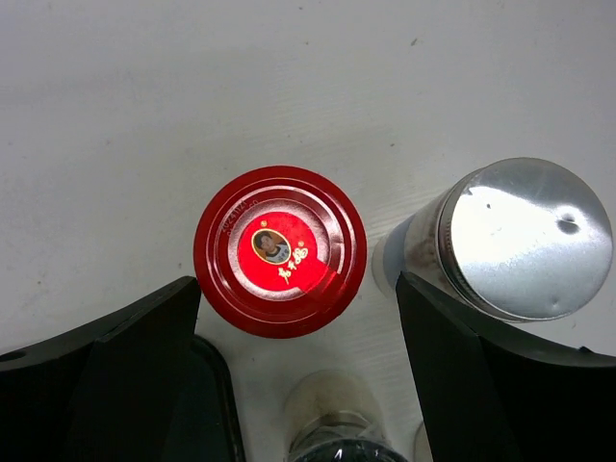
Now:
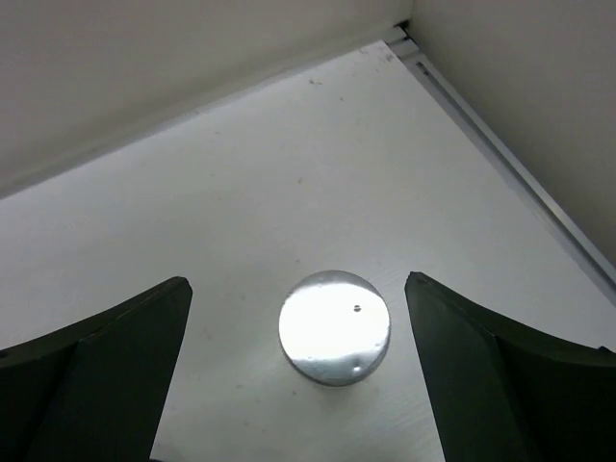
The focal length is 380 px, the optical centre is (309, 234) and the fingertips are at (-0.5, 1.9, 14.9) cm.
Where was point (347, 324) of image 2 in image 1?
[547, 242]
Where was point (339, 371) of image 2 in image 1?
[529, 302]
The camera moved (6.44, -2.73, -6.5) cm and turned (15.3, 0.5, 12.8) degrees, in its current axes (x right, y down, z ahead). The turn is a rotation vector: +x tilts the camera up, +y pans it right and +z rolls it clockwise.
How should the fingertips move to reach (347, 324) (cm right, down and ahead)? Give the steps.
Same point in image 1: (547, 242)
Lens distortion: small
With the camera's turn undone = (547, 242) rotated by (-15.3, -0.5, -12.8) degrees = (555, 290)
Shift in x = 555 - 347 = 208 px
Pixels from centre = 555 - 309 = 246 px
Depth = (focal length × move right - pixels from centre × move ahead) / shift = (380 × 6.44 - 246 × (-6.5)) / 208 = (2447.2 - (-1599)) / 208 = 4046.2 / 208 = 19.5 cm
Right of the camera = (x - centre x) × depth / focal length = (347 - 309) × 19.5 / 380 = 1.9 cm
Down from the camera = (y - centre y) × depth / focal length = (324 - 234) × 19.5 / 380 = 4.6 cm
From the fingertips = (right, down, depth) - fingertips = (1.9, 4.6, 19.5) - (-0.5, 1.9, 14.9) = (2.4, 2.7, 4.6) cm
Between the fingers? no
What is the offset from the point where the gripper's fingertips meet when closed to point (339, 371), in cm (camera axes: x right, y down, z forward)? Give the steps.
Same point in image 1: (529, 302)
Lens distortion: small
With the camera's turn undone = (529, 302) rotated by (-15.3, -0.5, -12.8) degrees = (562, 357)
Shift in x = 562 - 339 = 223 px
Pixels from centre = 562 - 309 = 253 px
Depth = (focal length × move right - pixels from centre × move ahead) / shift = (380 × 6.44 - 253 × (-6.5)) / 223 = (2447.2 - (-1644.5)) / 223 = 4091.7 / 223 = 18.3 cm
Right of the camera = (x - centre x) × depth / focal length = (339 - 309) × 18.3 / 380 = 1.4 cm
Down from the camera = (y - centre y) × depth / focal length = (371 - 234) × 18.3 / 380 = 6.6 cm
From the fingertips = (right, down, depth) - fingertips = (1.4, 6.6, 18.3) - (-0.5, 1.9, 14.9) = (1.9, 4.7, 3.4) cm
Between the fingers? no
